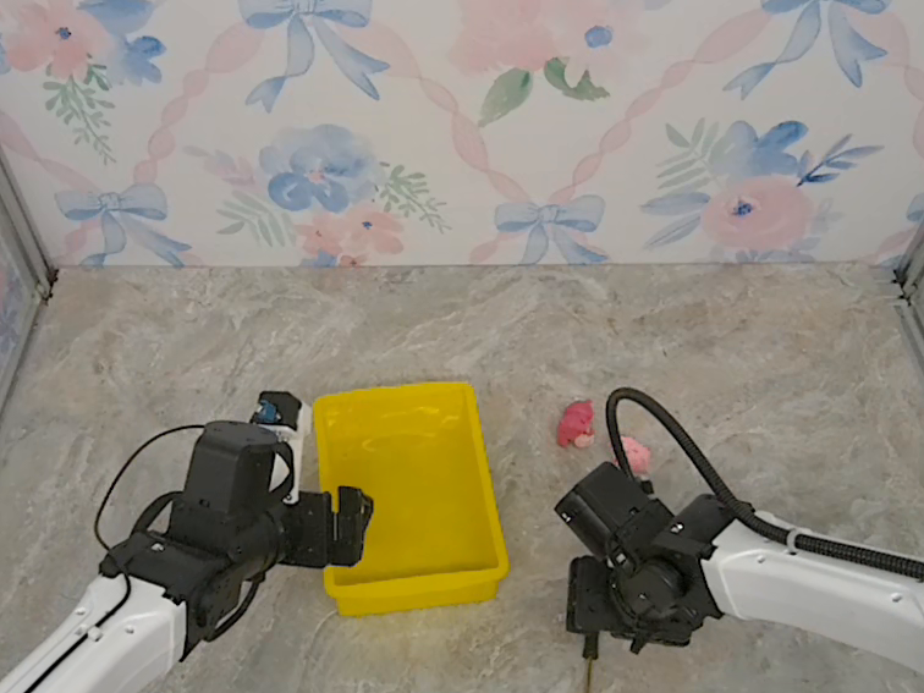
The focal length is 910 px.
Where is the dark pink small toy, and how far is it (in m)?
(577, 427), 1.030 m
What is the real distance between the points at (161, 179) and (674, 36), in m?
0.632
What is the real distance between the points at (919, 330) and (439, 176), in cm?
66.9
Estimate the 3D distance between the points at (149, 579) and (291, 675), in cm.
34.0
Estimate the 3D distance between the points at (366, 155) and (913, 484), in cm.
74.0
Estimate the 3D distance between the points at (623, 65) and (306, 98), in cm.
36.5
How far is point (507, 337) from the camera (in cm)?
116.2
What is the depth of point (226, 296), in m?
1.201
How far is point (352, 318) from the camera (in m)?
1.178
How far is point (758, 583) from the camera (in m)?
0.601
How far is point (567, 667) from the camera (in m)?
0.892
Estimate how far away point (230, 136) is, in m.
1.100
